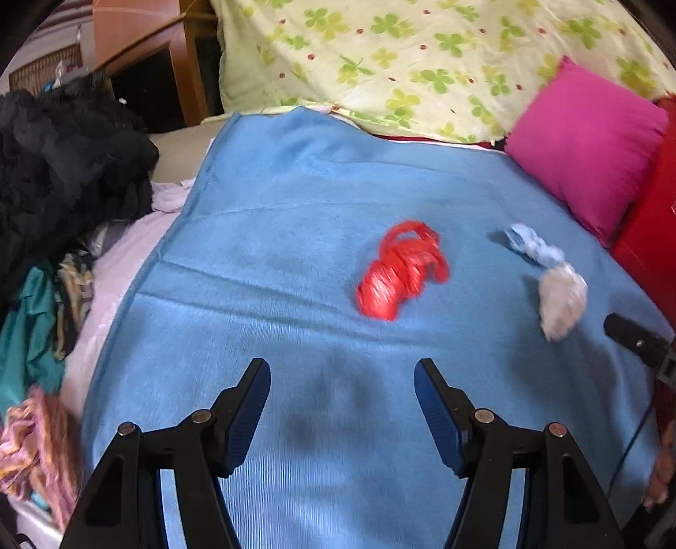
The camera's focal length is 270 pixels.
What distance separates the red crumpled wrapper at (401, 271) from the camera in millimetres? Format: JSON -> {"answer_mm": 221}
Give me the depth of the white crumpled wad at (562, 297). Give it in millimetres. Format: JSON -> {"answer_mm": 199}
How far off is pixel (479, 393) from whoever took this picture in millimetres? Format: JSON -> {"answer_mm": 182}
